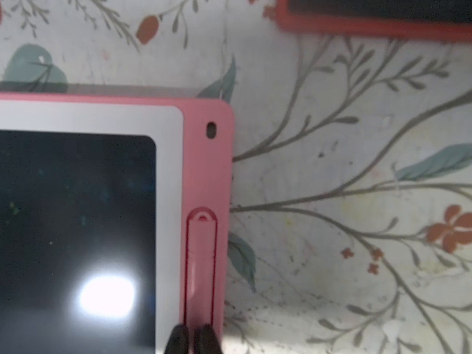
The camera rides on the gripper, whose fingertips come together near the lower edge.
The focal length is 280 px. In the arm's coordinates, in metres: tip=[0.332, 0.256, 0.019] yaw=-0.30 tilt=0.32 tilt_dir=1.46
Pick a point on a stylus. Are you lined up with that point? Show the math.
Stylus: pixel (201, 266)
Spot straight below the gripper: (198, 325)
Offset right in the image ≈ 0.001 m
Offset up in the image ≈ 0.027 m
Image right, in the arm's axes = (cos(yaw), sin(yaw)) = (cos(-0.30), sin(-0.30)) = (0.955, -0.296)
Image up, in the arm's axes = (-sin(yaw), cos(yaw)) = (0.296, 0.955)
Move = offset right * image right + offset up * image up = 0.001 * (0.955, -0.296) + 0.027 * (0.296, 0.955) = (0.009, 0.025) m
Target = tip + move = (0.332, 0.256) + (0.009, 0.025) = (0.341, 0.281) m
Length of the move = sqrt(0.009^2 + 0.025^2) = 0.027 m
Lined up (within 0.02 m)? 0.027 >= 0.02, so no
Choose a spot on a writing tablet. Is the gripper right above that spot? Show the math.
Writing tablet: pixel (208, 164)
Spot straight below the gripper: (198, 325)
Offset right in the image ≈ 0.003 m
Offset up in the image ≈ 0.057 m
Image right, in the arm's axes = (cos(yaw), sin(yaw)) = (cos(-0.30), sin(-0.30)) = (0.955, -0.296)
Image up, in the arm's axes = (-sin(yaw), cos(yaw)) = (0.296, 0.955)
Move = offset right * image right + offset up * image up = 0.003 * (0.955, -0.296) + 0.057 * (0.296, 0.955) = (0.020, 0.054) m
Target = tip + move = (0.332, 0.256) + (0.020, 0.054) = (0.352, 0.310) m
Length of the move = sqrt(0.020^2 + 0.054^2) = 0.058 m
Lined up (within 0.02 m)? 0.058 >= 0.02, so no
